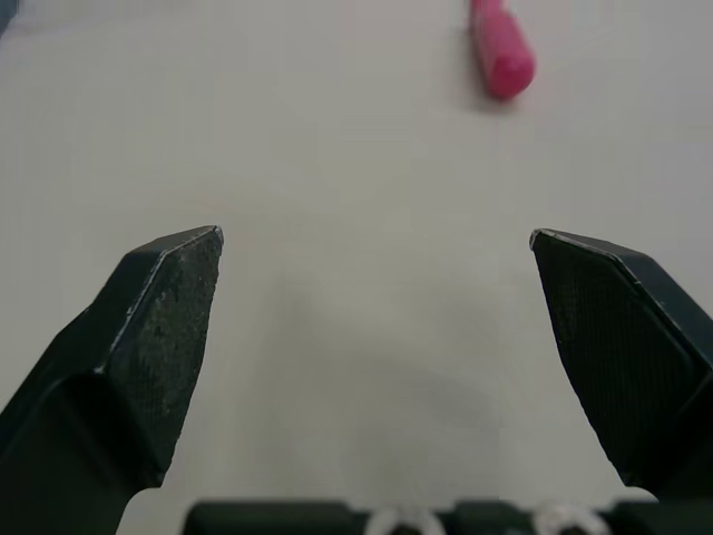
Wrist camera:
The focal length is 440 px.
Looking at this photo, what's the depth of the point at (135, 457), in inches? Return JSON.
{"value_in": 2.4}
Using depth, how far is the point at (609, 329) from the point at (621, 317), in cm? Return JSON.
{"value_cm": 0.3}
